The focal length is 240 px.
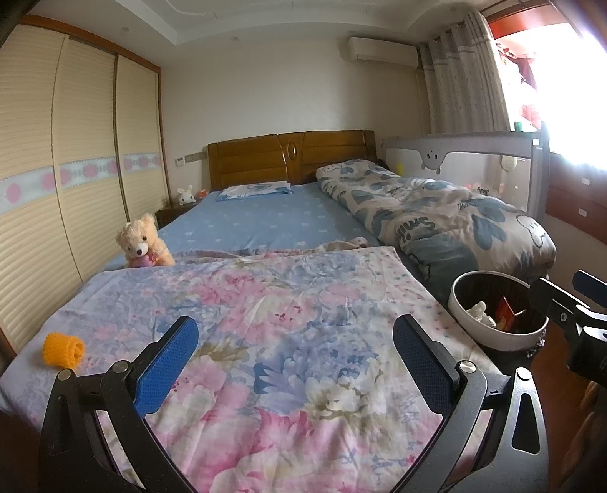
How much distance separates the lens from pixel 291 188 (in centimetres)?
215.7

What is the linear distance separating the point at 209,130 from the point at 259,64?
940 mm

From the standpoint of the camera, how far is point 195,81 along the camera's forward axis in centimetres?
198.3

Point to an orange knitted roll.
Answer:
(63, 349)

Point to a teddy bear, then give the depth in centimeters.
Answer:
[142,243], 56.2 centimeters

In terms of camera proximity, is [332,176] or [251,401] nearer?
[251,401]

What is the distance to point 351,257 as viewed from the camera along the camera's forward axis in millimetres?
535

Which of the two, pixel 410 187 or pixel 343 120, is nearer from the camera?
pixel 410 187

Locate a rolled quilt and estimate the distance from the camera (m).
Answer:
[440, 215], 0.596 m

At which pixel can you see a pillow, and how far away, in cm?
(253, 188), 212.5 cm

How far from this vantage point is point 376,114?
2220 mm

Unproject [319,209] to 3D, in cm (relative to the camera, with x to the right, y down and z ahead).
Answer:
(9.3, -21.7, 136.6)

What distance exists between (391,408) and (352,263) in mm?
346

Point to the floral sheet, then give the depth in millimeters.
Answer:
(266,323), 337 millimeters

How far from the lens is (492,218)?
0.541 m

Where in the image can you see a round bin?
(498, 335)

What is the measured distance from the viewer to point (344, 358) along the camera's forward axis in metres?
0.261

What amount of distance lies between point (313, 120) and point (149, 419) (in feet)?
8.464

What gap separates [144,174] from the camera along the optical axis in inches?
75.19

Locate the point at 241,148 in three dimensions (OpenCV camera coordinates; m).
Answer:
(-0.638, -1.015, 2.251)

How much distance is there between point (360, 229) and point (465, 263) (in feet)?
1.810

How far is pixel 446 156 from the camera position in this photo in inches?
47.14

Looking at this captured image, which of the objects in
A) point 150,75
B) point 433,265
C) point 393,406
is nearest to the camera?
point 393,406
